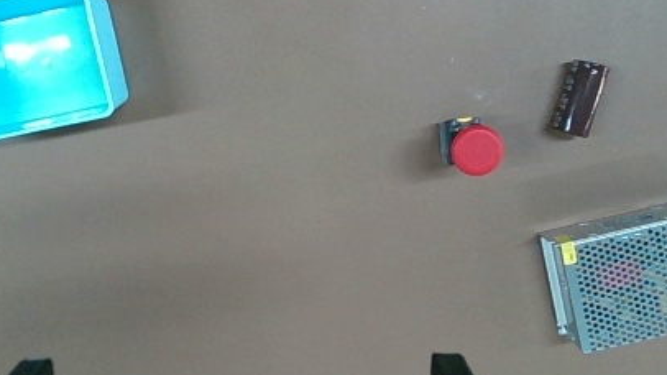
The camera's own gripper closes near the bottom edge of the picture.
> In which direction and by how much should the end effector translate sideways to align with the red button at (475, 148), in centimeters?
right 15.0cm
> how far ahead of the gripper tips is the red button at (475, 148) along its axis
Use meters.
0.312m
